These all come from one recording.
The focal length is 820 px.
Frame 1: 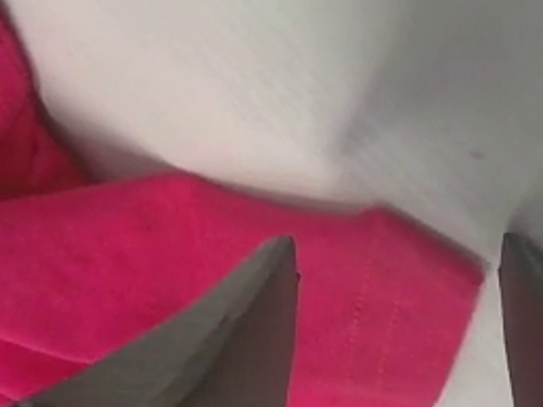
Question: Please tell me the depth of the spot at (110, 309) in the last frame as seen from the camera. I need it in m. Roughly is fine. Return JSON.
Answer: {"estimate_m": 0.20}

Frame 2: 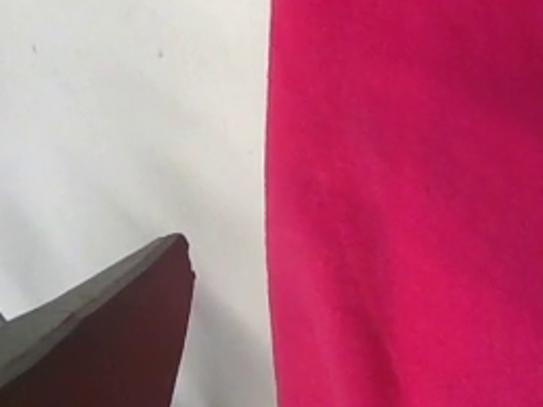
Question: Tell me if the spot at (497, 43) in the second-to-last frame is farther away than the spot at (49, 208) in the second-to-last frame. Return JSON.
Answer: {"estimate": false}

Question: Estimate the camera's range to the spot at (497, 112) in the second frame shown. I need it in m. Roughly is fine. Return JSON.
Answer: {"estimate_m": 0.15}

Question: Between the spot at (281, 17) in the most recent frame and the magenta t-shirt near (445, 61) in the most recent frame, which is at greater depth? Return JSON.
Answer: {"estimate": "spot at (281, 17) in the most recent frame"}

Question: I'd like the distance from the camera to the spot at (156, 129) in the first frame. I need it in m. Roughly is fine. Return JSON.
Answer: {"estimate_m": 0.19}

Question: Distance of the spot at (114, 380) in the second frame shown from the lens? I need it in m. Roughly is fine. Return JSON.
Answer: {"estimate_m": 0.12}

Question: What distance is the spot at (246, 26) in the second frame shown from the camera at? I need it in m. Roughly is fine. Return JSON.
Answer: {"estimate_m": 0.23}

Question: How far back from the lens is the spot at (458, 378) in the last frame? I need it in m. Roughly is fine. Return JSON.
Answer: {"estimate_m": 0.19}

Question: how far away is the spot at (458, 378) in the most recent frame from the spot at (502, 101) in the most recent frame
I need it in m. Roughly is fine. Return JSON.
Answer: {"estimate_m": 0.07}

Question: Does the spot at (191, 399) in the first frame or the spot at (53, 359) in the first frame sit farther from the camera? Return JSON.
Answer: {"estimate": "spot at (53, 359) in the first frame"}

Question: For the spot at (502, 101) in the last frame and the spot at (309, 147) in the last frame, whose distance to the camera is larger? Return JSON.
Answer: {"estimate": "spot at (309, 147) in the last frame"}

